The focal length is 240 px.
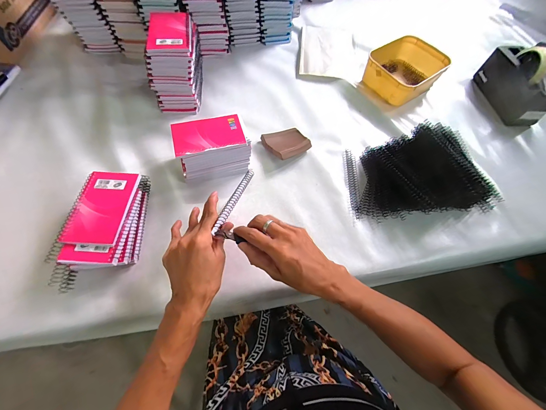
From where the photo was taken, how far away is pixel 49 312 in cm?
36.6

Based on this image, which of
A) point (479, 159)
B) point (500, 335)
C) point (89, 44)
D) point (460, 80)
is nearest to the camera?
point (479, 159)

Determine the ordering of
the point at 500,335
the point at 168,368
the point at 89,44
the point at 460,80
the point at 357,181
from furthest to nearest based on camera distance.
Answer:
the point at 500,335, the point at 460,80, the point at 89,44, the point at 357,181, the point at 168,368

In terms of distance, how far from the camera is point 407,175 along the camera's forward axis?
45.9cm

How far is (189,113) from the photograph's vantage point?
23.15 inches

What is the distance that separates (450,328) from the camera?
1.255 meters

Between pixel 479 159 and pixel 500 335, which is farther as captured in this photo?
pixel 500 335

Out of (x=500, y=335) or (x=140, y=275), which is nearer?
(x=140, y=275)

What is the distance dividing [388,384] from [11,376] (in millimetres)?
1470

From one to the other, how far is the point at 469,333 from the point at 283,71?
5.011ft

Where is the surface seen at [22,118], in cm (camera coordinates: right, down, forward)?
(-57.1, -19.7, 54.2)

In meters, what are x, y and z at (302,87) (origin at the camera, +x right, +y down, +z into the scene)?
(0.082, -0.321, 0.650)

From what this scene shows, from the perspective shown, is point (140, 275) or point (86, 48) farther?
point (86, 48)

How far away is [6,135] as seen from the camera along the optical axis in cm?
52.1

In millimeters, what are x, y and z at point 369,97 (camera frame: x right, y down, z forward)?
(266, -294, 654)

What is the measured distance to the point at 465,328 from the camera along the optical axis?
1229 millimetres

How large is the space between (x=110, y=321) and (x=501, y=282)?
1.711 metres

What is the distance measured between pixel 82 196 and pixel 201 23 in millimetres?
532

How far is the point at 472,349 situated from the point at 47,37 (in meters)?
2.096

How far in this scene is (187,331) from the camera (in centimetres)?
27.0

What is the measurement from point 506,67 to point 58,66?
118.0cm

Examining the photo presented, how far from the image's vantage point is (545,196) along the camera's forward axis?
1.720 feet

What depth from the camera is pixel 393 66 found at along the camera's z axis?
0.708 metres
